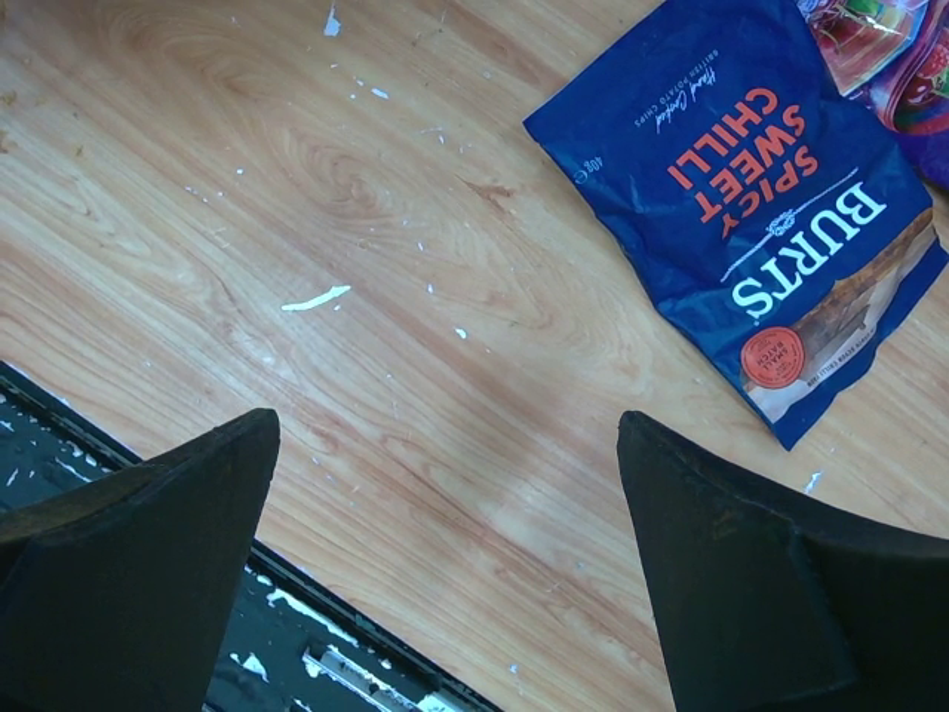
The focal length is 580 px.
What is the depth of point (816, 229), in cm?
26.3
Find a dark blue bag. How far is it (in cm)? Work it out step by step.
Position in the image: (758, 223)
Edges: (643, 286), (875, 117)
Apparent size = √((875 - 643)² + (286 - 117)²) = 287 px
Real size ≈ 12.6 cm
Depth = focal length × real size / apparent size = 580 × 12.6 / 287 = 25.5 cm
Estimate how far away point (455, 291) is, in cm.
28.2
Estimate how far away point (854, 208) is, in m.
0.26
